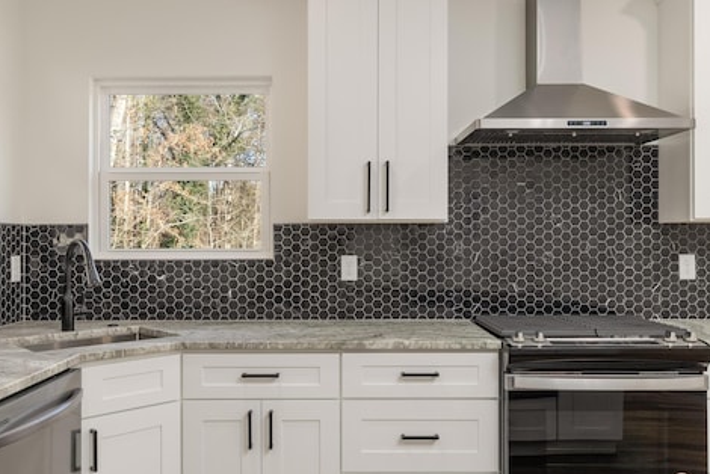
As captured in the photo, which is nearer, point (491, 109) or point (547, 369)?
point (547, 369)

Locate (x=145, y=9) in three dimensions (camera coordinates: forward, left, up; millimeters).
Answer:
(3149, 994, 1079)

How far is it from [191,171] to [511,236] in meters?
1.56

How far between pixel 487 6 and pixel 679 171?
1151 millimetres

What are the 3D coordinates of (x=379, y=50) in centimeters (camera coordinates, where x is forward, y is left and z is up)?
(284, -10, 79)

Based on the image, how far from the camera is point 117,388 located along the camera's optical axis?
7.50 feet

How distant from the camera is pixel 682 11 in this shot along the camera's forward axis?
3016 millimetres

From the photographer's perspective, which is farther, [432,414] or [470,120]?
[470,120]

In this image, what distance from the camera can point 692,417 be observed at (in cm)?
250

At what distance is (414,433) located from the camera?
2528 mm

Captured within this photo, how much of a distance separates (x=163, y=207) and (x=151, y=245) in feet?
0.64

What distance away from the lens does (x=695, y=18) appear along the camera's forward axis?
292 centimetres

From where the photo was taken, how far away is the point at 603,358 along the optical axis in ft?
8.16

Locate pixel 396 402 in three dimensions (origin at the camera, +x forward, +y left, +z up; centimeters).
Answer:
(253, -16, -62)

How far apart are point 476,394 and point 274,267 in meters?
1.13

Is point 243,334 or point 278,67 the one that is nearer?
point 243,334

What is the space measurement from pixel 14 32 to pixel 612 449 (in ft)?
10.1

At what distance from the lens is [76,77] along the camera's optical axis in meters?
3.14

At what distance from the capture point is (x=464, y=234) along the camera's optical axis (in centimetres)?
320

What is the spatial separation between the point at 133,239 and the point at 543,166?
200 centimetres

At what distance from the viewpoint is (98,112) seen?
321 centimetres
